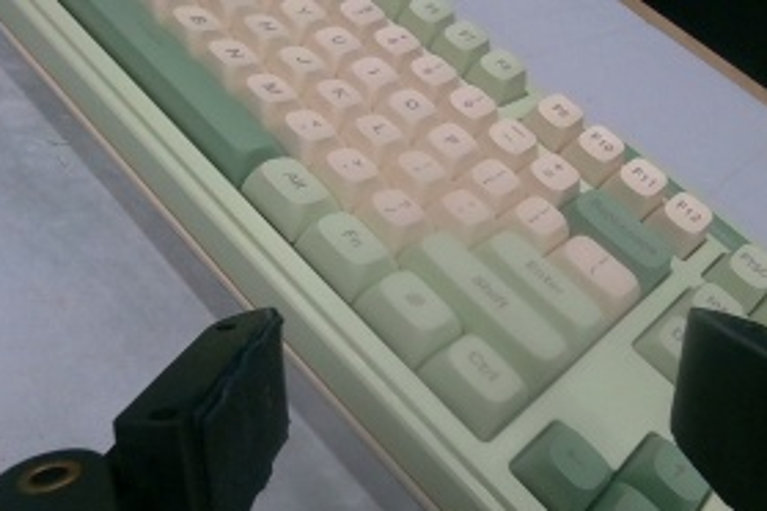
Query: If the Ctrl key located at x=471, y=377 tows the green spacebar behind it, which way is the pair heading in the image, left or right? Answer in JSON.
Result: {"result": "right"}
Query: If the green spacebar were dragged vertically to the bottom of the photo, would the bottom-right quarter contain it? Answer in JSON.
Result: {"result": "no"}
